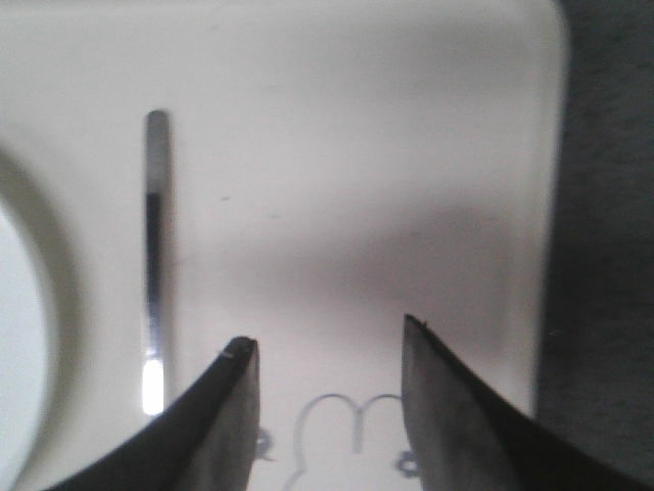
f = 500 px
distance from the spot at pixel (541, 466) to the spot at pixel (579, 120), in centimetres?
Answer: Close to 15.7 centimetres.
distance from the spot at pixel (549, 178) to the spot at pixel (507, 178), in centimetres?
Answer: Close to 1.5 centimetres.
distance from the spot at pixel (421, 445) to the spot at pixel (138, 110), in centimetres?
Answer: Close to 16.4 centimetres.
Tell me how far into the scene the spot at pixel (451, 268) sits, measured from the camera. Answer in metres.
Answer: Depth: 0.192 metres.
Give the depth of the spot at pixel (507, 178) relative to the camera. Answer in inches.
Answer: Approximately 7.4 inches.
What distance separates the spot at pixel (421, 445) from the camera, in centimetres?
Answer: It's roughly 10.0 centimetres from the lens.
